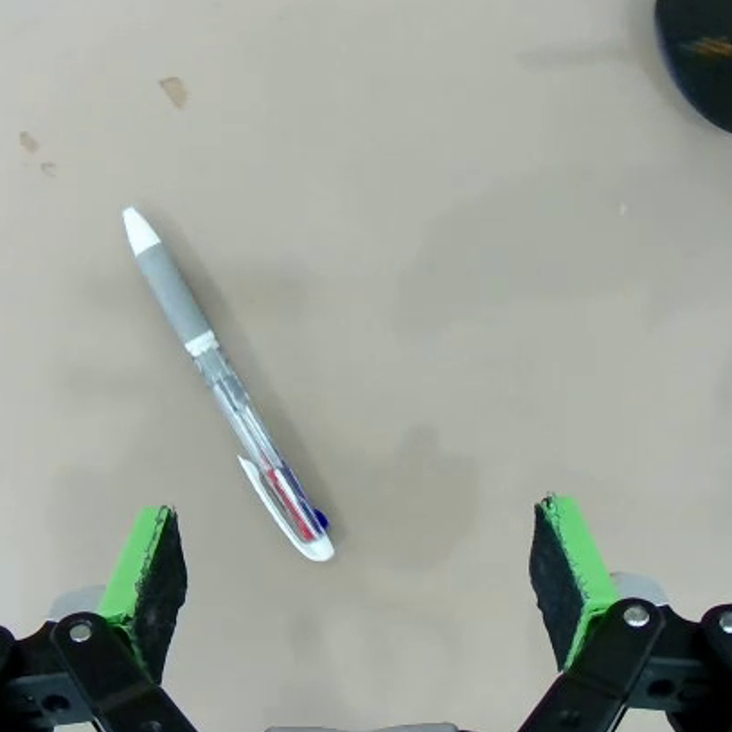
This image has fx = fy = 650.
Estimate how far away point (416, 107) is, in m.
0.219
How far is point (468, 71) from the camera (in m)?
0.219
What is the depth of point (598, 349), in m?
0.231
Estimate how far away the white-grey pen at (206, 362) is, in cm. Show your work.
Real size: about 13.9 cm
Endpoints: (124, 222), (322, 560)
Size in the image = sqrt((322 - 124)^2 + (560 - 222)^2) = 392 px
Depth = focal length * real size / size in the image = 650 * 13.9 / 392 = 23.0 cm
